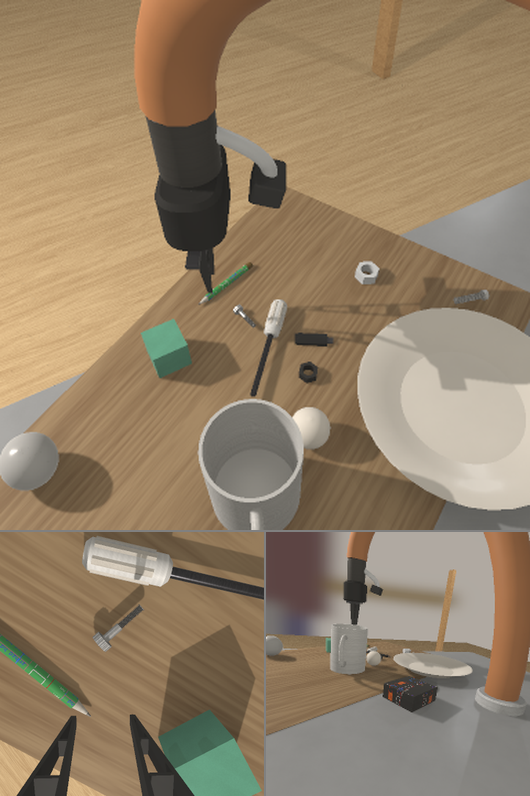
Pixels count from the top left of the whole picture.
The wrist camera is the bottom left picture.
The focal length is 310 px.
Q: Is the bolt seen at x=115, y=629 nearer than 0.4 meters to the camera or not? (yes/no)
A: yes
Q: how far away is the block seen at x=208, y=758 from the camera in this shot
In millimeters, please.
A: Roughly 175 millimeters from the viewpoint.
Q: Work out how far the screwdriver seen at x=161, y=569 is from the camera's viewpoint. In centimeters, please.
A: It's 17 centimeters away.
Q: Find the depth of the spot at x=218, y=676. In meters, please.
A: Somewhere near 0.21 meters.
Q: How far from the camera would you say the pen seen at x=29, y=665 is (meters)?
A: Roughly 0.18 meters from the viewpoint.
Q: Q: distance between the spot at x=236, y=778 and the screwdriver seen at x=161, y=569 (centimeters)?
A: 12 centimeters
